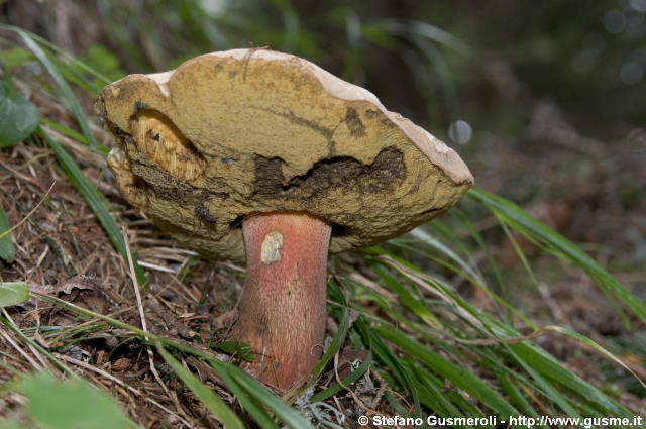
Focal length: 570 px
Estimate depth: pixel x=255, y=92. [meters] Roughly is fine.
0.16 meters.
Estimate depth: the green grass blade at x=91, y=201. [meters] Roughly is fine.
0.24 meters.
Estimate depth: the reddish mushroom stem at x=284, y=295. [meters] Roughly is fine.
0.22 meters.
